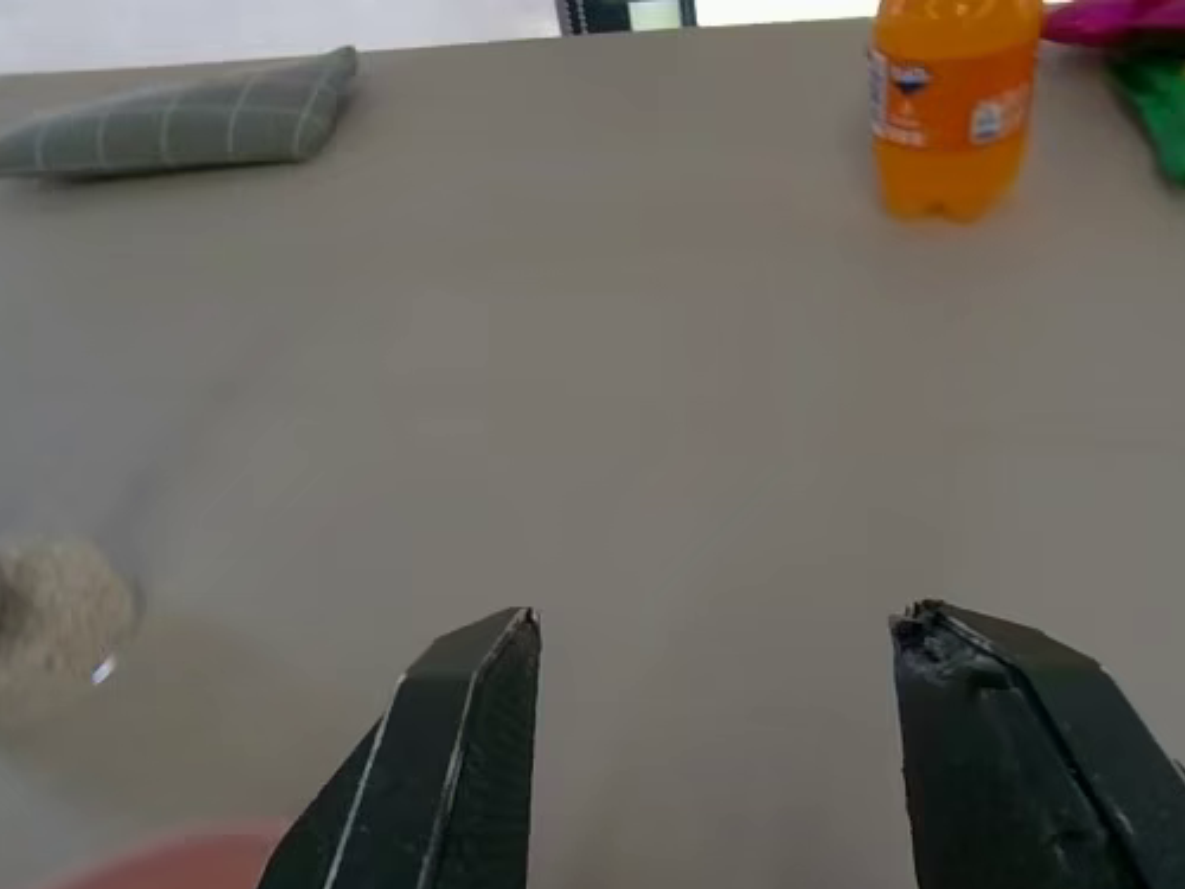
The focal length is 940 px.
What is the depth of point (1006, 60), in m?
0.343
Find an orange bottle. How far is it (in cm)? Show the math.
Position in the image: (953, 60)
Edge pixels: (873, 110), (1027, 110)
Apparent size = 1027 - 873 = 154 px
Actual size ≈ 5.8 cm
Depth = focal length × actual size / apparent size = 940 × 5.8 / 154 = 35.4 cm
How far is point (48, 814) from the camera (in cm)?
25.5
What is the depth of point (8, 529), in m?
0.345
